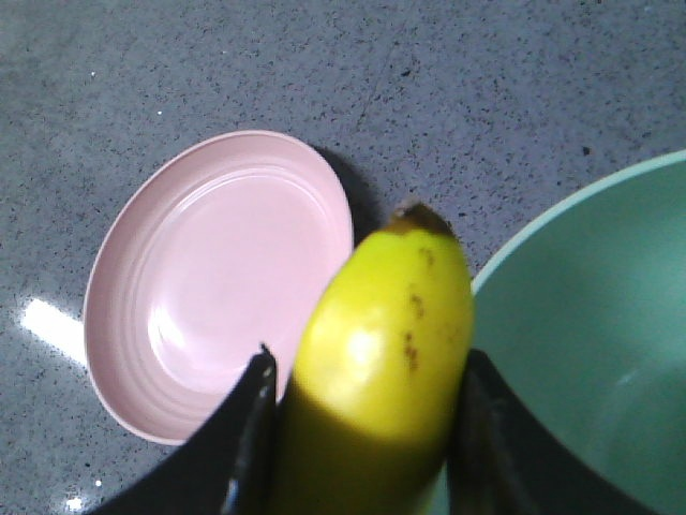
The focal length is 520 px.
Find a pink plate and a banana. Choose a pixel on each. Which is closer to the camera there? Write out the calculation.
Pink plate: at (218, 260), depth ≈ 33.8 cm
Banana: at (370, 401), depth ≈ 8.8 cm
Depths: 8.8 < 33.8
Closer: banana
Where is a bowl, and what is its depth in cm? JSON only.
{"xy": [582, 294], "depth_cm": 19.4}
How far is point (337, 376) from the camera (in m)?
0.090
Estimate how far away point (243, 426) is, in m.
0.080
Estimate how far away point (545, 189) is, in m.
0.274
